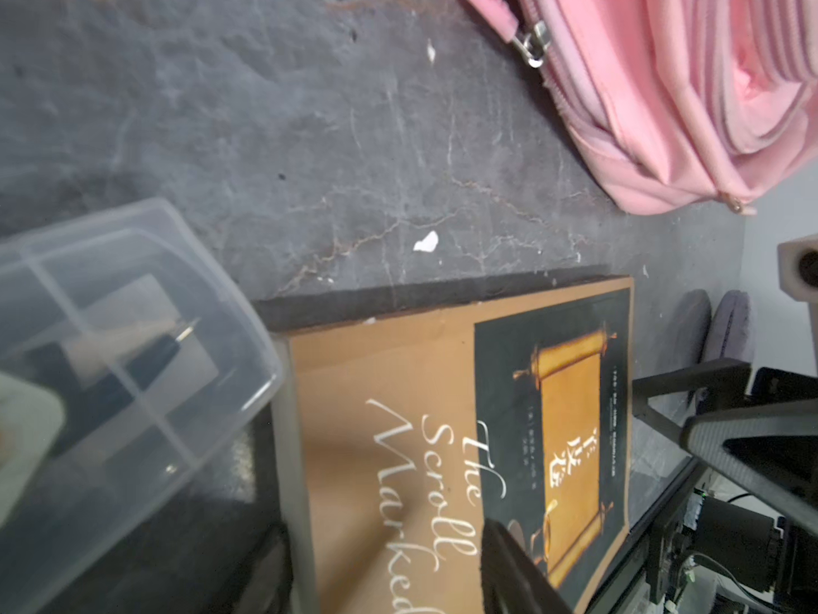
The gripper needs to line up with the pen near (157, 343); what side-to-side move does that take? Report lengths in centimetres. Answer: Left by 3.9 centimetres.
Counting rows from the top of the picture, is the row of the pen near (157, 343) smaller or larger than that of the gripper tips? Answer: Smaller.
